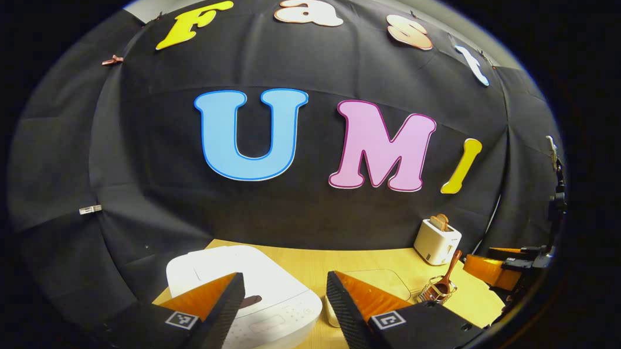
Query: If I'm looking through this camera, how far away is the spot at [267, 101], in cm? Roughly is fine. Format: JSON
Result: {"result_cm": 49}
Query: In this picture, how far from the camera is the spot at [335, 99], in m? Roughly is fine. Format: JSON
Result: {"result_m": 0.50}
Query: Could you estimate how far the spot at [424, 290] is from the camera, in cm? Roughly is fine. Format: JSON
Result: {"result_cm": 39}
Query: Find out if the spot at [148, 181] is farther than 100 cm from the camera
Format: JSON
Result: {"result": false}
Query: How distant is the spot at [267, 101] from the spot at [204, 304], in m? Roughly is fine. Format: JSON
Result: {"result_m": 0.53}
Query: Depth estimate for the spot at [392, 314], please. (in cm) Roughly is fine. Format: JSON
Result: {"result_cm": 6}
